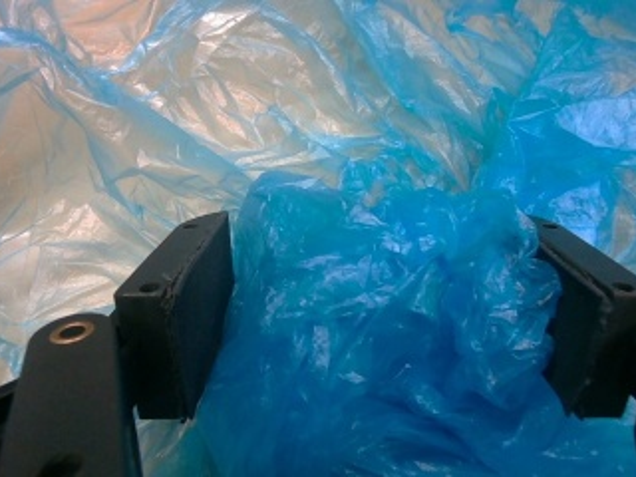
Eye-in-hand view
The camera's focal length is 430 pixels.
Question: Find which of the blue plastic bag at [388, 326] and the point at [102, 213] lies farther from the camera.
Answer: The point at [102, 213].

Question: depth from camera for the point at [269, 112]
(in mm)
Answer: 159 millimetres.

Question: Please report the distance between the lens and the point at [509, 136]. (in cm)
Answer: 13.6 centimetres.

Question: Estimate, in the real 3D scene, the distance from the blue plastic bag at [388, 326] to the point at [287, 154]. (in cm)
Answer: 8.2 centimetres.

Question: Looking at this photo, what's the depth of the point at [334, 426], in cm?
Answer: 8.0 centimetres.

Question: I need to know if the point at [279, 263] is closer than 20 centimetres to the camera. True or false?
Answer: True.

